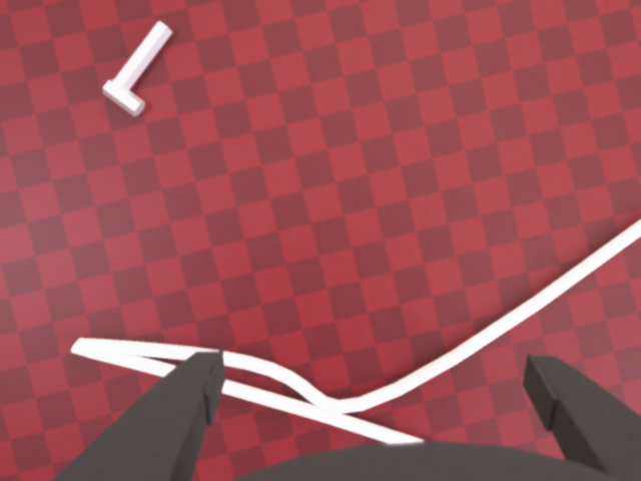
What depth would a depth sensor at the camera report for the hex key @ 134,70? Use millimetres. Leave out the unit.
215
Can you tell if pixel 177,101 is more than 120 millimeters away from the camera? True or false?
true
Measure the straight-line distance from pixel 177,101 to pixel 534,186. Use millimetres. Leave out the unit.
152
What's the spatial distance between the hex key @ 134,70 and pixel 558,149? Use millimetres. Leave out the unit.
176
